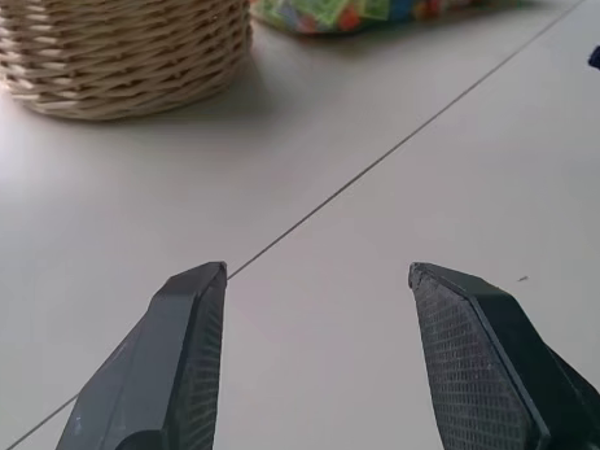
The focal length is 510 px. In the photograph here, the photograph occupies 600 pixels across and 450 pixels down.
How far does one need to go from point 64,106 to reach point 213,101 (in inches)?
3.83

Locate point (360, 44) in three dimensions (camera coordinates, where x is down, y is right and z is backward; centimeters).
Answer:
(-14.7, 4.9, -42.3)

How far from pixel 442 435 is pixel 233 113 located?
287 millimetres

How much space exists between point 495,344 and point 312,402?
0.435 ft

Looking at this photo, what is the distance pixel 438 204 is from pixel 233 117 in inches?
5.75

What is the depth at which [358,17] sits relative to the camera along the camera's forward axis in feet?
1.34

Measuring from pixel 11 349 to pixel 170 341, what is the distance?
181 mm

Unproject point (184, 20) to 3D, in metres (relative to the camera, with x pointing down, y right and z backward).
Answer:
(-0.124, -0.070, -0.309)

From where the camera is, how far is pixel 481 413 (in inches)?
2.83

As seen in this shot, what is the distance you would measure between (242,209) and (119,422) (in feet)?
0.72

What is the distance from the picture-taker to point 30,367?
203 millimetres

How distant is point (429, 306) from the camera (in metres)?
0.10

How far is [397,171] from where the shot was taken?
29.9 cm

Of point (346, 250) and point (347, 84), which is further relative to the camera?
point (347, 84)

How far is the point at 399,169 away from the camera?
0.989 ft

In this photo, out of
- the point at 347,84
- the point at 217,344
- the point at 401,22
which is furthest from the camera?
the point at 401,22

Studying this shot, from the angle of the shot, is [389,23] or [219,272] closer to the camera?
[219,272]

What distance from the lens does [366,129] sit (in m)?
0.33

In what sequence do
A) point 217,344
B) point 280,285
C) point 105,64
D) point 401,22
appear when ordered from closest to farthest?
point 217,344 → point 280,285 → point 105,64 → point 401,22

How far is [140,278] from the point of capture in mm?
240

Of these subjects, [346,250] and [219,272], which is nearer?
[219,272]

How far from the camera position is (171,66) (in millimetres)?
316

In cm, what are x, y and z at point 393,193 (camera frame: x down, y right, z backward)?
(-1.7, 5.1, -28.4)
